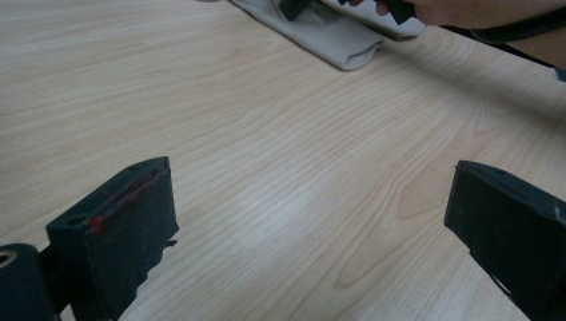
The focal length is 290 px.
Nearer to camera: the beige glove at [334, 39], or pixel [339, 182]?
pixel [339, 182]
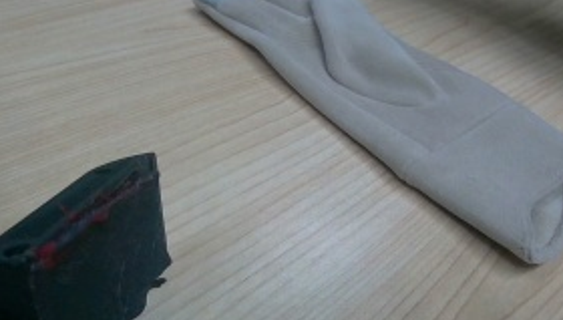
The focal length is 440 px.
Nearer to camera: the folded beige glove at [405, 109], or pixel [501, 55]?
the folded beige glove at [405, 109]
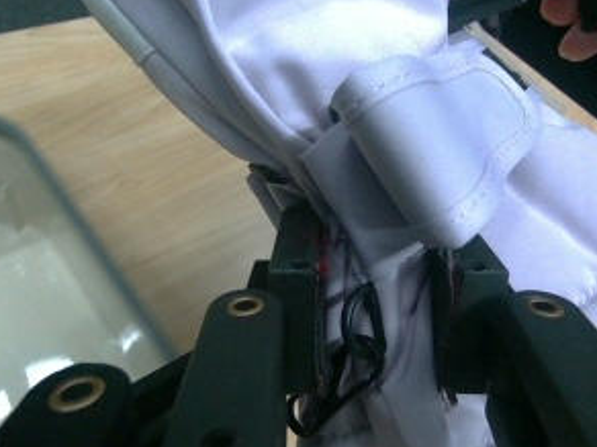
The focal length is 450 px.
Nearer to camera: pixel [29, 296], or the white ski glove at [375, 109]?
the white ski glove at [375, 109]
